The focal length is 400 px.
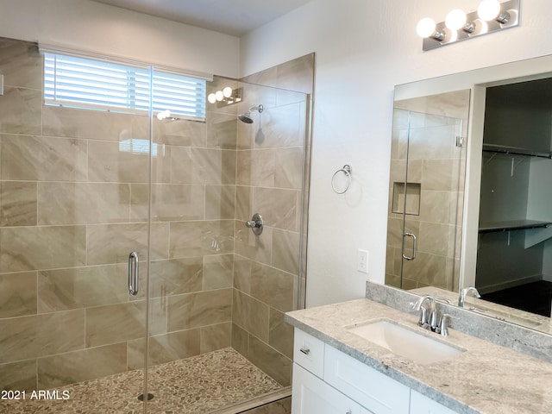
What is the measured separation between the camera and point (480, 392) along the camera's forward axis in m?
1.20

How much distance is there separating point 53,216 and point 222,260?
1188 millimetres

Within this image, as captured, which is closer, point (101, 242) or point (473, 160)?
point (473, 160)

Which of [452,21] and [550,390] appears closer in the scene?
[550,390]

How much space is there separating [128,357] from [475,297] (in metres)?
2.42

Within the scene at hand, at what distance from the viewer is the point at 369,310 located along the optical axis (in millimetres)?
1996

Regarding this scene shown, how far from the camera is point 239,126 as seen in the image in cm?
288

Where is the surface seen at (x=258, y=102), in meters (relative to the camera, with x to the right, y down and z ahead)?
(-0.13, -0.75, 2.87)

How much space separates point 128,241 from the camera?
2.83 m

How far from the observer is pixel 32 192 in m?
2.60

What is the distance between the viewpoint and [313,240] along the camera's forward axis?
2.64 meters

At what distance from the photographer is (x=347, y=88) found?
93.0 inches

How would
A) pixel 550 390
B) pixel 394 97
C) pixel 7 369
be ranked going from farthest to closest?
1. pixel 7 369
2. pixel 394 97
3. pixel 550 390

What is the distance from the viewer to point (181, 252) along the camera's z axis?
281 cm

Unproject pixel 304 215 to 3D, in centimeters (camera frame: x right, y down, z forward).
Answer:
(19, 5, 269)

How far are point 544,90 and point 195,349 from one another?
8.56ft

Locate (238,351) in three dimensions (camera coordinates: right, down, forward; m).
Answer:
(-0.29, 1.12, 3.12)

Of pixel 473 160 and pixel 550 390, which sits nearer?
pixel 550 390

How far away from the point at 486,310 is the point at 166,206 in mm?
1912

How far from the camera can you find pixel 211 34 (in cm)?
326

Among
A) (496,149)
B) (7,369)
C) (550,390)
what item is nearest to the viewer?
(550,390)

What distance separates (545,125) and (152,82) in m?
2.08

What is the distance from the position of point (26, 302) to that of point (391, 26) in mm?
2792
